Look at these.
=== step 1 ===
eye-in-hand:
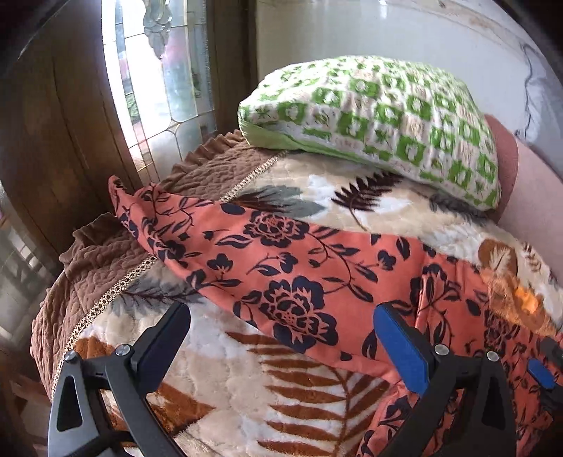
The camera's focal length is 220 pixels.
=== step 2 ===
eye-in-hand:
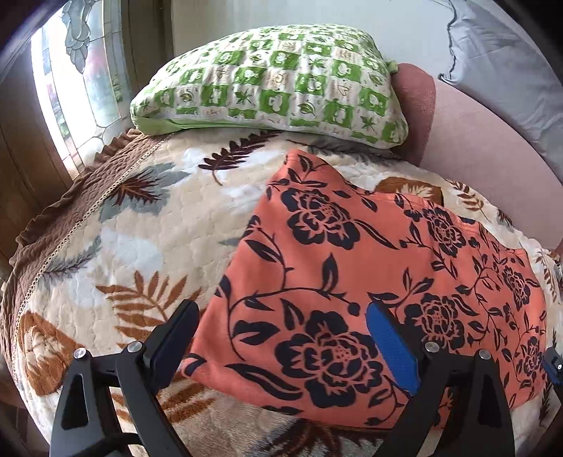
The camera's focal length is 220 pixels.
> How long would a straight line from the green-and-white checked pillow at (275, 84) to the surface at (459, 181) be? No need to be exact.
0.42 m
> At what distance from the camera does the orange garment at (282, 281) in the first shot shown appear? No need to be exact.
0.19 m
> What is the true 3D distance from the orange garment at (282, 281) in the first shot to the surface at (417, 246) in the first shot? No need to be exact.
0.16 m
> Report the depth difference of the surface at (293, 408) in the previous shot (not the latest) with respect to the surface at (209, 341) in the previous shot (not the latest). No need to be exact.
-0.03 m
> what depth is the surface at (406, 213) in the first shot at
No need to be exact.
0.27 m
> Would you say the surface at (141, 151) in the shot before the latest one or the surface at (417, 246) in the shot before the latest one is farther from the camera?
The surface at (141, 151) in the shot before the latest one
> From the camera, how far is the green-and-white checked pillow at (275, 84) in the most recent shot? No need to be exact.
0.25 m
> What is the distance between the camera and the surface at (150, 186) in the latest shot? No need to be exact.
0.26 m
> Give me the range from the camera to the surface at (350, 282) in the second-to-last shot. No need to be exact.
0.19 m
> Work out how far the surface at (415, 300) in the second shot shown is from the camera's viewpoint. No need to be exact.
0.16 m
